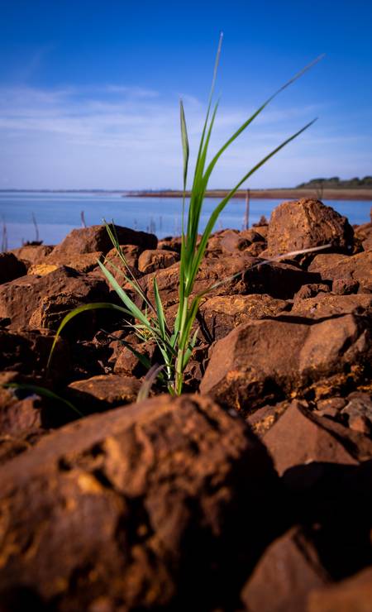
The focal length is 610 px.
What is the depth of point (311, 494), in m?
0.589
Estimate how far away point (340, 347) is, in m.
0.771
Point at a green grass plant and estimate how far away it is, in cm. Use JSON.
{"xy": [190, 253], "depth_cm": 77.1}
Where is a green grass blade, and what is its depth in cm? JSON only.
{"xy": [227, 198], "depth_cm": 71.6}
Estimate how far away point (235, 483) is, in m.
0.515
